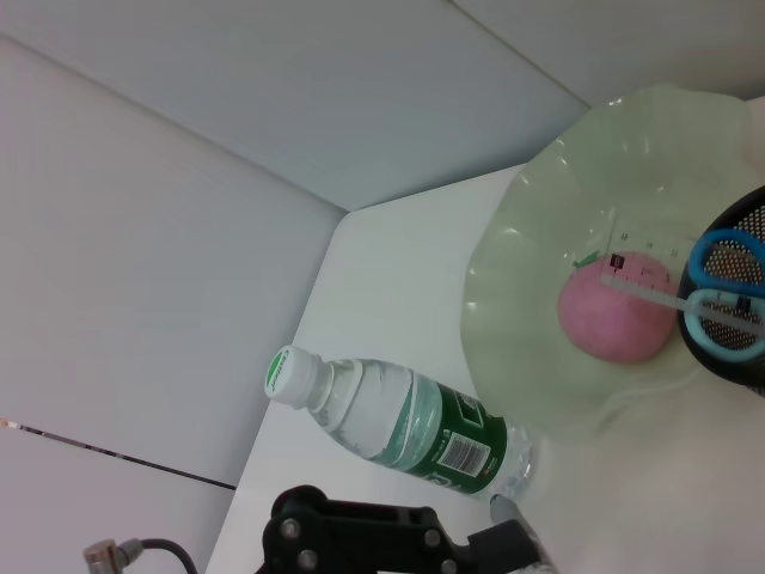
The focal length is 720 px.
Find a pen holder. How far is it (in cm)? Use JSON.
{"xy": [744, 218], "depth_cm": 28.8}
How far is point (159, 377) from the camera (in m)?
0.801
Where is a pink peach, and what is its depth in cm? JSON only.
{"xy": [610, 316], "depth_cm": 39.0}
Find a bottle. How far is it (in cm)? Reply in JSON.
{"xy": [407, 423], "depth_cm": 41.6}
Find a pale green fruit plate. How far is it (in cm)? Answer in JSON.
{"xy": [538, 239], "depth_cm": 49.8}
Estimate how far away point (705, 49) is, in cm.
43.2
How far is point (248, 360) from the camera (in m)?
0.853
